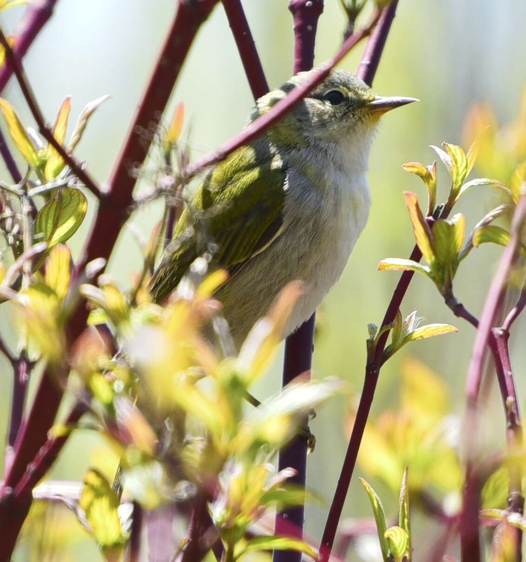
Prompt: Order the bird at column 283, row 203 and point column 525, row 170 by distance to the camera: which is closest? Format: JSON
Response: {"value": "point column 525, row 170"}

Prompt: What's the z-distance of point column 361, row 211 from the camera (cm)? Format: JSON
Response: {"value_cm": 26.6}

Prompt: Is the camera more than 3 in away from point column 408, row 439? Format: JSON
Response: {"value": true}

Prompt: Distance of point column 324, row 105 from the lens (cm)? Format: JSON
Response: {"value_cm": 28.5}

